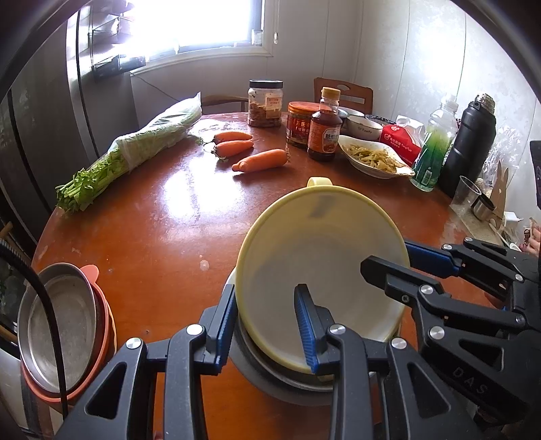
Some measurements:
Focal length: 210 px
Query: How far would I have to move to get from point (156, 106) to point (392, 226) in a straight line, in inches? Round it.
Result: It's about 58in.
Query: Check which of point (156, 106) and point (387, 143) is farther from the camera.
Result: Point (156, 106) lies farther out.
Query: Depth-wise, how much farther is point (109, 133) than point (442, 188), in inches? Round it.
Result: 13in behind.
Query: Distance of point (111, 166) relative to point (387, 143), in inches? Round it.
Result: That's roughly 26in.
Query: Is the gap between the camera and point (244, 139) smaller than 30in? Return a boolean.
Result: true
